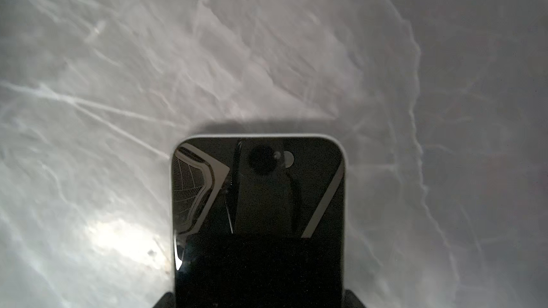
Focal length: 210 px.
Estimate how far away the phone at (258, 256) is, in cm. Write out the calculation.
Actual span: about 6.7 cm
Endpoints: (173, 256), (342, 256)
Span in the image = 342 - 173 = 169 px
Distance from the camera = focal length * actual span / span in the image = 210 * 6.7 / 169 = 8.3 cm
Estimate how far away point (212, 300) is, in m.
0.08
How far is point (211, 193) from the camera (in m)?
0.09
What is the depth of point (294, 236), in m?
0.08
